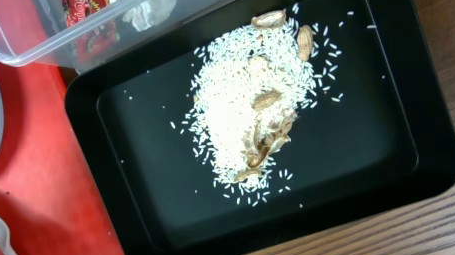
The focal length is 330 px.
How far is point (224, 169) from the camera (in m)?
0.293
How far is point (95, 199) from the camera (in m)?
0.322
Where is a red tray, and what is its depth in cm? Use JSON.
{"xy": [36, 187], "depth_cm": 33.2}
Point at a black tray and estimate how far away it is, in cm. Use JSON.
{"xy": [373, 159], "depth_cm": 27.1}
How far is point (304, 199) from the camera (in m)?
0.285
